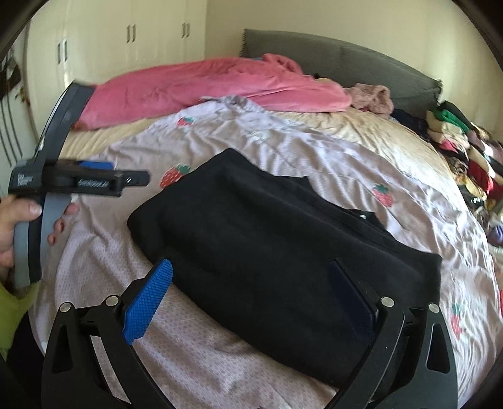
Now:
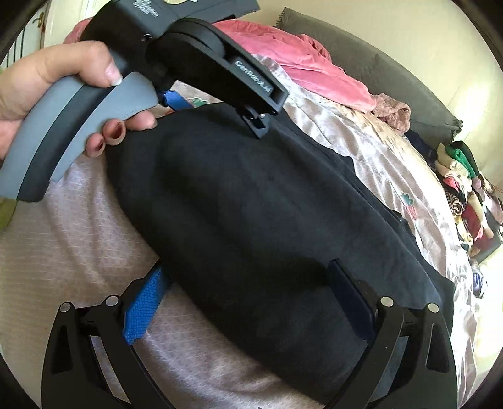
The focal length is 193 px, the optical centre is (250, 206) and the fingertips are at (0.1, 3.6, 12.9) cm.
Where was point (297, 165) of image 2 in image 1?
[247, 204]
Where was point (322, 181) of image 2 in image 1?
[267, 212]
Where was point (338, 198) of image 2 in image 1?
[280, 221]
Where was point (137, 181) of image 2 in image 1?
[150, 242]
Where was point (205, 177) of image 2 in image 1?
[185, 232]
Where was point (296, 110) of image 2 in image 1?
[260, 147]
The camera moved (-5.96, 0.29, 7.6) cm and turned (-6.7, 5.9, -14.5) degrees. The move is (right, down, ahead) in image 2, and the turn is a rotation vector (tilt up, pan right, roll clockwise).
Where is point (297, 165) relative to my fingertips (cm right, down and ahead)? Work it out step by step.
In image 1: (247, 204)
Lens distortion: small
With the camera's turn undone = (247, 204) rotated by (6.7, -5.9, 14.5) degrees = (231, 178)
Parallax in x = 231 - 297 = -66 px
Pixels from centre = 231 - 250 = -19 px
Depth = (focal length * move right - pixels from centre * move ahead) / parallax = (193 * (-5.96) - (-19) * 7.6) / (-66) = (-1150.28 - (-144.4)) / (-66) = -1005.88 / (-66) = 15.2 cm
Right of the camera: about 3.9 cm
Down from the camera: about -3.4 cm
Offset = (right, down, depth) - fingertips = (3.9, -3.4, 15.2) - (0.1, 3.6, 12.9) = (3.8, -7.0, 2.3) cm
Would the fingertips close on that exact spot? no
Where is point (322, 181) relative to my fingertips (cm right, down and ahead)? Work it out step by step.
In image 1: (267, 212)
Lens distortion: small
With the camera's turn undone = (267, 212) rotated by (6.7, -5.9, 14.5) degrees = (248, 191)
Parallax in x = 248 - 322 = -74 px
Pixels from centre = 248 - 250 = -2 px
Depth = (focal length * move right - pixels from centre * move ahead) / parallax = (193 * (-5.96) - (-2) * 7.6) / (-74) = (-1150.28 - (-15.2)) / (-74) = -1135.08 / (-74) = 15.3 cm
Right of the camera: about 6.1 cm
Down from the camera: about -2.1 cm
Offset = (right, down, depth) - fingertips = (6.1, -2.1, 15.3) - (0.1, 3.6, 12.9) = (6.0, -5.7, 2.4) cm
Would the fingertips close on that exact spot? no
